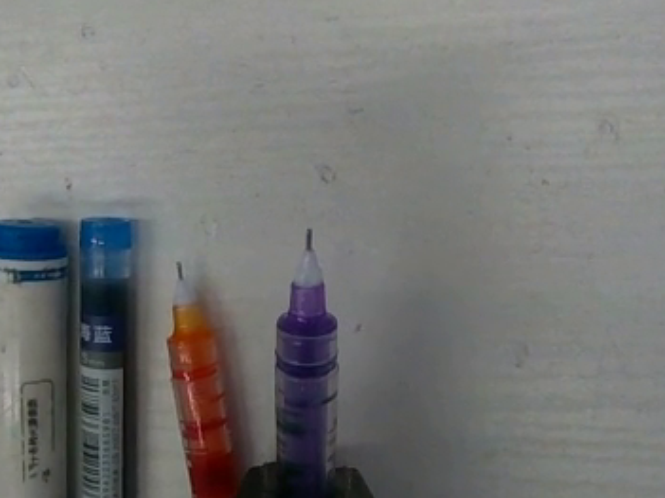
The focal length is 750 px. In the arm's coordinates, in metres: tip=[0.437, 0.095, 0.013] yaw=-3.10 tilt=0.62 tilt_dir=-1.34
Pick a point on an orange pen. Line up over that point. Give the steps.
Orange pen: pixel (197, 389)
Spot straight below the gripper: (305, 447)
Offset right in the image ≈ -0.020 m
Offset up in the image ≈ 0.014 m
Image right, in the arm's axes = (cos(yaw), sin(yaw)) = (cos(-3.10), sin(-3.10)) = (-0.999, -0.042)
Image up, in the arm's axes = (-sin(yaw), cos(yaw)) = (0.042, -0.999)
Move = offset right · image right + offset up · image up = -0.020 · (-0.999, -0.042) + 0.014 · (0.042, -0.999) = (0.021, -0.013) m
New position = tip + move = (0.437, 0.095) + (0.021, -0.013) = (0.458, 0.082) m
Distance to move = √(0.021² + (-0.013)²) = 0.025 m
Lined up before moving (within 0.02 m)? 0.025 ≥ 0.02, so no
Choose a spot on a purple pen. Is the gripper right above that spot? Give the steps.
Purple pen: pixel (307, 366)
Spot straight below the gripper: (305, 447)
Offset right in the image ≈ 0.002 m
Offset up in the image ≈ 0.021 m
Image right, in the arm's axes = (cos(yaw), sin(yaw)) = (cos(-3.10), sin(-3.10)) = (-0.999, -0.042)
Image up, in the arm's axes = (-sin(yaw), cos(yaw)) = (0.042, -0.999)
Move = offset right · image right + offset up · image up = 0.002 · (-0.999, -0.042) + 0.021 · (0.042, -0.999) = (-0.001, -0.021) m
New position = tip + move = (0.437, 0.095) + (-0.001, -0.021) = (0.436, 0.074) m
Distance to move = √((-0.001)² + (-0.021)²) = 0.021 m
Lined up (within 0.02 m)? 0.021 ≥ 0.02, so no
